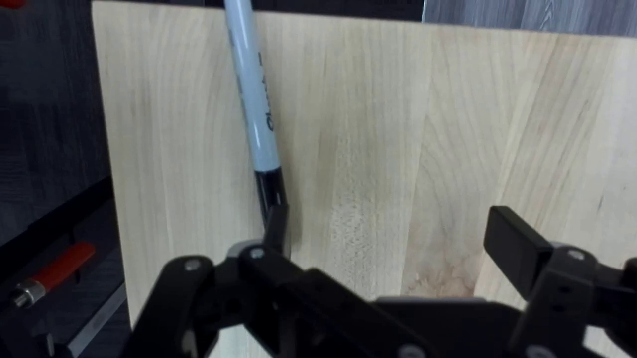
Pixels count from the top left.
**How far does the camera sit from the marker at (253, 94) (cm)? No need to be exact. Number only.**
16

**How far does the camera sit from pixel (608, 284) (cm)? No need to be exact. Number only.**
11

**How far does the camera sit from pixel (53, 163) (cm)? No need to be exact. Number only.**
104

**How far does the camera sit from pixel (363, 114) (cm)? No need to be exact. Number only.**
18

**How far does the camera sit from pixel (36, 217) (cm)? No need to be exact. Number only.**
109

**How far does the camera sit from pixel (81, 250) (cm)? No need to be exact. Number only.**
37

